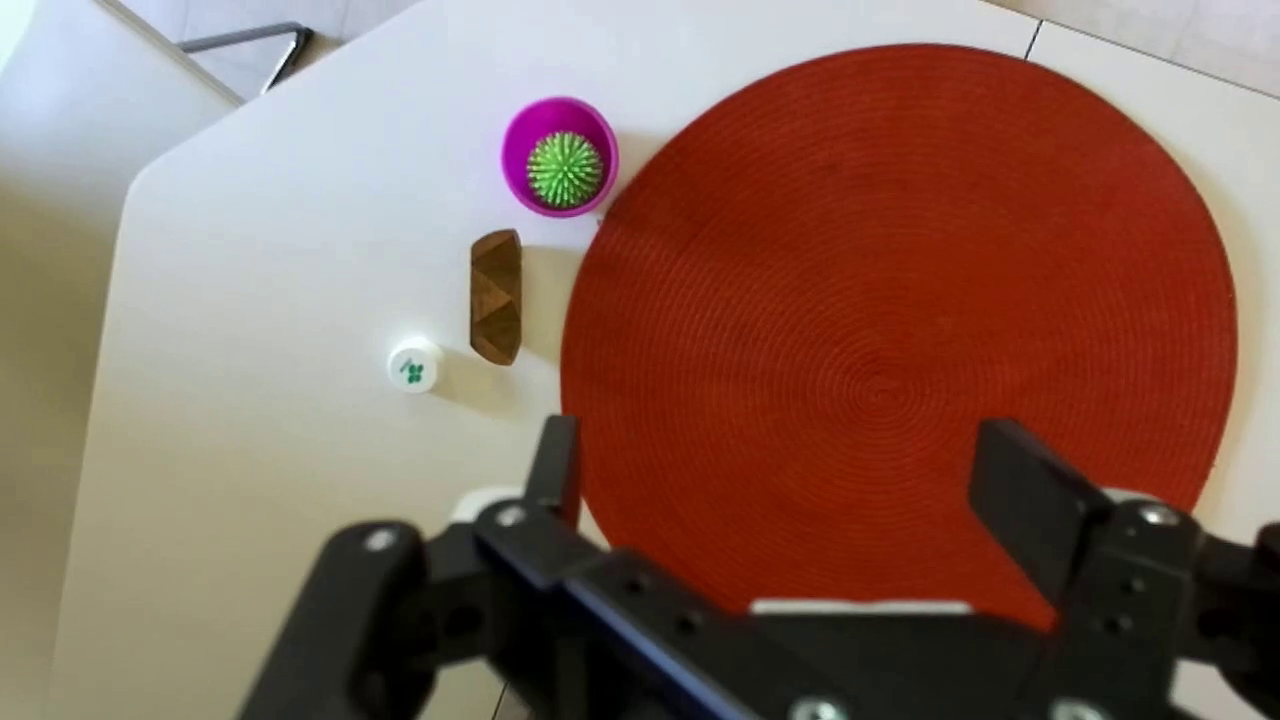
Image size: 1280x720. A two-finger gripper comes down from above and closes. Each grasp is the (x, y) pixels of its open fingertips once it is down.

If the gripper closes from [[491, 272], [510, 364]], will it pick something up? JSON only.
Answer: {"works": false, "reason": "finger_hits_object"}

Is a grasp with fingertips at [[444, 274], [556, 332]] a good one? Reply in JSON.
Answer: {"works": true}

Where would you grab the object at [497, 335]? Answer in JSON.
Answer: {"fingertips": [[460, 291], [541, 295]]}

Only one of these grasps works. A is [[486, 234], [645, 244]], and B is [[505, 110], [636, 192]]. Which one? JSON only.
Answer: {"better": "B", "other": "slips"}

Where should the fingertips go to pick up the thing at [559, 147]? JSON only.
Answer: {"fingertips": [[551, 234], [584, 82]]}

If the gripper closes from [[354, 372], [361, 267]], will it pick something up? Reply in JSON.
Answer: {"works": false, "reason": "misses"}

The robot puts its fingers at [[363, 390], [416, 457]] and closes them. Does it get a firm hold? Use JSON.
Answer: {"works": false, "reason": "misses"}

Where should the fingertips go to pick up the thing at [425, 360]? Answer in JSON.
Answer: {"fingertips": [[394, 326], [446, 398]]}

